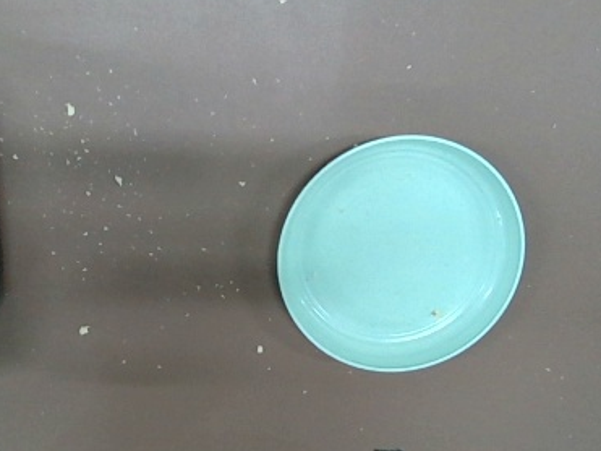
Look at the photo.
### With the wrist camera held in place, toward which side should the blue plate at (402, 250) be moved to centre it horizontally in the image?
Left

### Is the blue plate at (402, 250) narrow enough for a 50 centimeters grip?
Yes

